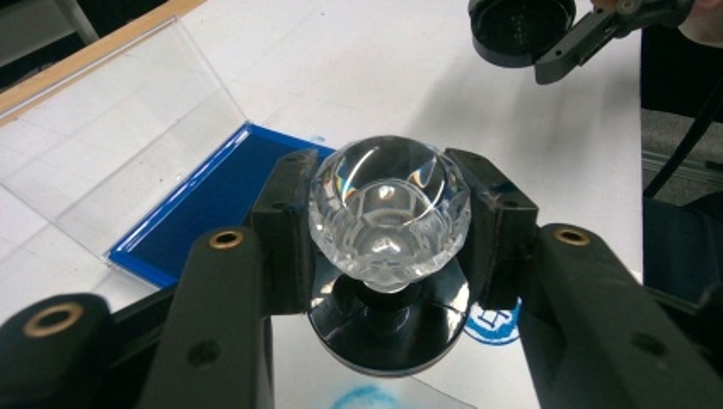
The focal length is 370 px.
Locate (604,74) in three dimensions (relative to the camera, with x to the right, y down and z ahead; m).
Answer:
(0.220, -0.119, 0.334)

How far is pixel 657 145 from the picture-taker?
1.21m

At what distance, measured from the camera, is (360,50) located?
37.9 cm

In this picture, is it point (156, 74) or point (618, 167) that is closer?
point (156, 74)

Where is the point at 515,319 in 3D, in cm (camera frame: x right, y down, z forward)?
(8.1, 6.0, 19.3)

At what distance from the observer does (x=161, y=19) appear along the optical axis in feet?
1.56

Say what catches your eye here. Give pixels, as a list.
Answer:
- stamp [389, 224]

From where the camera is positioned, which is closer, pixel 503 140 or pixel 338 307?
pixel 338 307

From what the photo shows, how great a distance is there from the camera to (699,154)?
46.24 inches

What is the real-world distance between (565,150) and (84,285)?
1.093 ft

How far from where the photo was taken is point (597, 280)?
6.4 cm

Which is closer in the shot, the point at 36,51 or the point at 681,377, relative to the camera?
the point at 681,377

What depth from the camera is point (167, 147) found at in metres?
0.29

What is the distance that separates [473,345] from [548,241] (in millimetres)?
130

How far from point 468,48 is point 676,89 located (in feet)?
3.81

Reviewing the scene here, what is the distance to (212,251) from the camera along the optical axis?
0.07 m

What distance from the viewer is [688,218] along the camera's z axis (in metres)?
0.32

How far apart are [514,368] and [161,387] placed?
0.574ft
